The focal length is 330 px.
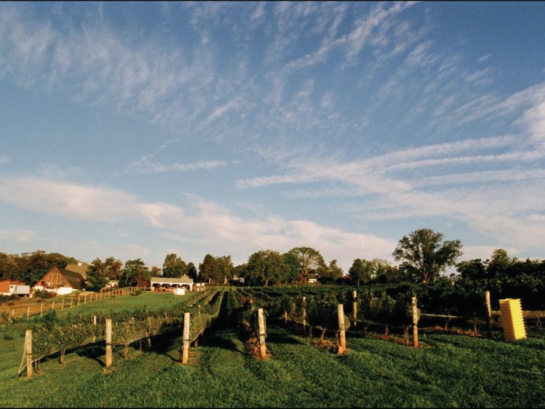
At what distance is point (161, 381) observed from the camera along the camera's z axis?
12758 mm

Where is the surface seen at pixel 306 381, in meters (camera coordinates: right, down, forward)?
(1.28, 6.61, 12.42)

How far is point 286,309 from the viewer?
29904 millimetres

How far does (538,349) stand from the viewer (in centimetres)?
1532

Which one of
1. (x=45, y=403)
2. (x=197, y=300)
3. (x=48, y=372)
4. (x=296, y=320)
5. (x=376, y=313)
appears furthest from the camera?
(x=197, y=300)

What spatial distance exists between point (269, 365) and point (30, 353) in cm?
1071

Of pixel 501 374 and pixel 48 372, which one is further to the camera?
pixel 48 372

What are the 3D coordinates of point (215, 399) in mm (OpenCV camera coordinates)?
(-1864, 6389, 10872)

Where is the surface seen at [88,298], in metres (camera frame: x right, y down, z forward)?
(-34.70, 17.98, 62.49)

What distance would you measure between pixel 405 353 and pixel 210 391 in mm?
9357

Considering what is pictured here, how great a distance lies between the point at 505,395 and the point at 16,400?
16.1 m

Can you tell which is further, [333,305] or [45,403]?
[333,305]

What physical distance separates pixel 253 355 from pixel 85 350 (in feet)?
39.1

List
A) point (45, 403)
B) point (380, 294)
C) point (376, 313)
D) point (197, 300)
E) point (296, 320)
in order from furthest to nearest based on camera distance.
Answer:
1. point (197, 300)
2. point (380, 294)
3. point (296, 320)
4. point (376, 313)
5. point (45, 403)

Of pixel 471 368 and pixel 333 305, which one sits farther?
pixel 333 305

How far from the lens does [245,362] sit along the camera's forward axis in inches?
610

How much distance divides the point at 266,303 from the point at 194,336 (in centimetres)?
1964

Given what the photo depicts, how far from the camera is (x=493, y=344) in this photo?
54.0 ft

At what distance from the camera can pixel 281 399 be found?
10.8 m

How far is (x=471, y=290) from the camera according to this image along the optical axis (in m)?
24.6

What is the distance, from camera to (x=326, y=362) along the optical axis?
14.8m

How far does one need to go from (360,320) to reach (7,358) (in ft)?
75.6

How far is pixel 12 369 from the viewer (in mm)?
16910
